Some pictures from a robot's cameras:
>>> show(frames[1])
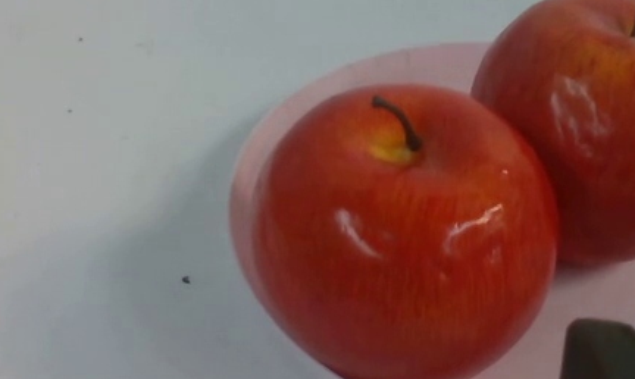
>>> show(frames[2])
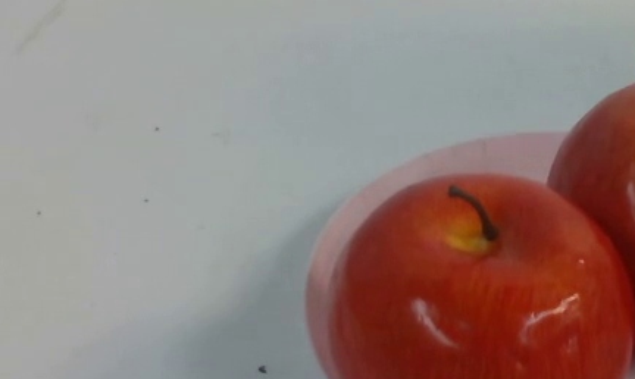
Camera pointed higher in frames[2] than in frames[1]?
yes
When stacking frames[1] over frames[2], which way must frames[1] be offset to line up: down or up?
down
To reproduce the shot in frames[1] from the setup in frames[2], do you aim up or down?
down
